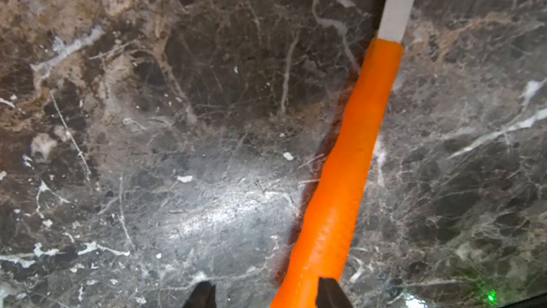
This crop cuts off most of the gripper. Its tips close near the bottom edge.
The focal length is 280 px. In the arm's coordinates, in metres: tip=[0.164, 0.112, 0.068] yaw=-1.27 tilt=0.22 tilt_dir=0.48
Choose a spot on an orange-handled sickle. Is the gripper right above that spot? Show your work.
Orange-handled sickle: at (319, 255)
Going straight down, the gripper lands at: (273, 203)
Gap right in the picture: about 0.024 m
Gap up in the picture: about -0.018 m
Picture right, in the arm's axes = (cos(yaw), sin(yaw)) = (cos(-1.27), sin(-1.27)) = (0.296, -0.955)
Picture up, in the arm's axes = (-sin(yaw), cos(yaw)) = (0.955, 0.296)
Move = gap right * picture right + gap up * picture up = 0.024 * (0.296, -0.955) + (-0.018) * (0.955, 0.296) = (-0.010, -0.028) m
Target = tip + move = (0.164, 0.112) + (-0.010, -0.028) = (0.154, 0.084) m
Length of the move = sqrt((-0.010)^2 + (-0.028)^2) = 0.030 m
Lined up (within 0.02 m)? 0.030 >= 0.02, so no
